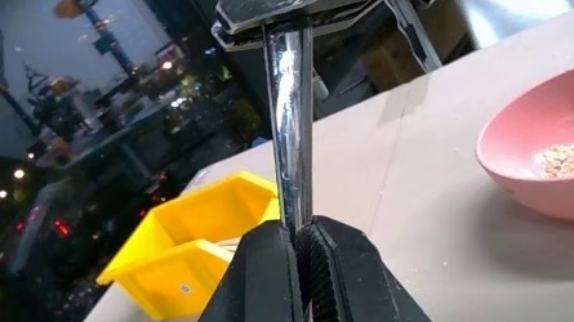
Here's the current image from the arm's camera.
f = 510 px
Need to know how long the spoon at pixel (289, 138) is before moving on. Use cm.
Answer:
3.9 centimeters
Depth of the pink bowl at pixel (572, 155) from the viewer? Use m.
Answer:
0.326 meters
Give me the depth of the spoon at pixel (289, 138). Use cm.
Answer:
9.8 centimeters
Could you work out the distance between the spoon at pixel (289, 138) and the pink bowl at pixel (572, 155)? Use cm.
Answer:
30.5 centimeters
